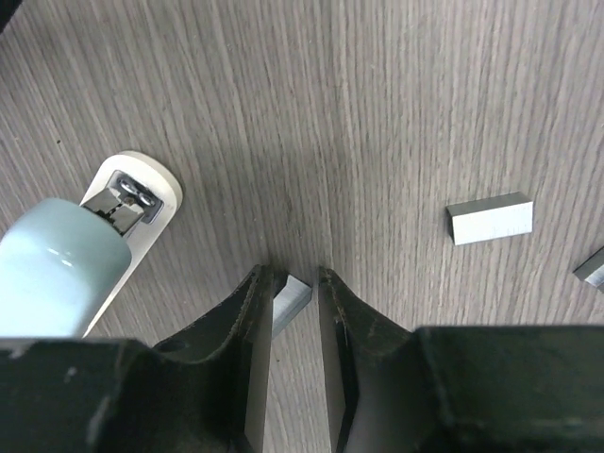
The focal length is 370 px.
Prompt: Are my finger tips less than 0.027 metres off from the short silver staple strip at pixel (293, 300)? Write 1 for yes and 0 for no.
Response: 1

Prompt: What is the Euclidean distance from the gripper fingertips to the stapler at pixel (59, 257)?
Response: Around 3 inches to the stapler at pixel (59, 257).

